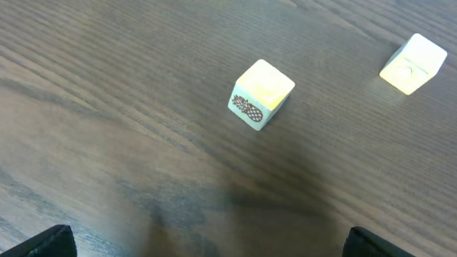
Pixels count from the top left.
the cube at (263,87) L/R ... right
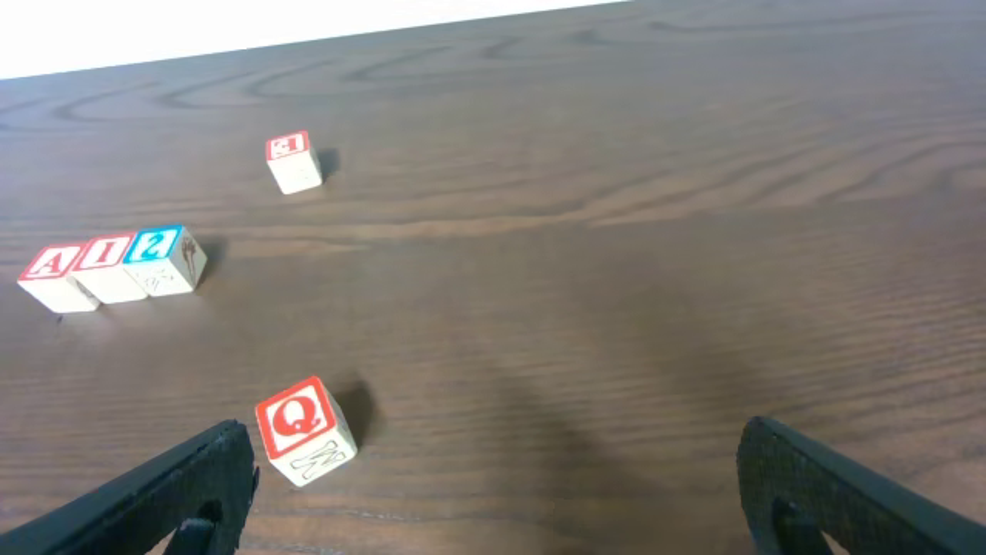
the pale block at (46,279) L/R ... left
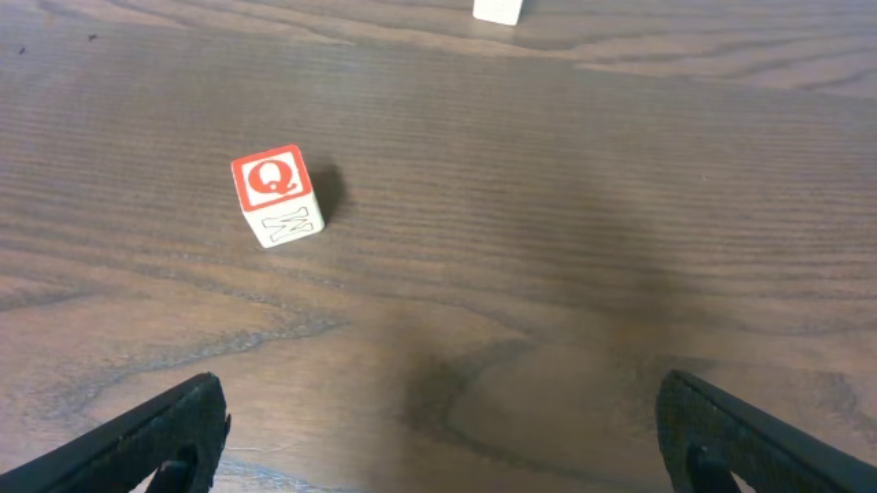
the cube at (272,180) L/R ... left
